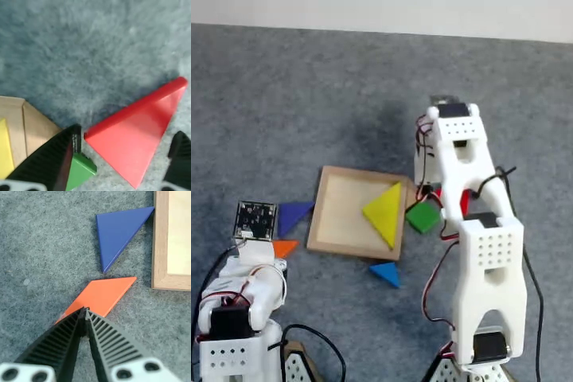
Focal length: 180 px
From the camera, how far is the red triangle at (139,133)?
Roughly 11 cm
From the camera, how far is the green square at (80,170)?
Roughly 13 cm
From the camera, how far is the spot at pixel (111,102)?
Roughly 11 cm
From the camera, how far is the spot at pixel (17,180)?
Roughly 7 cm
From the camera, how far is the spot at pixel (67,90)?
Roughly 10 cm
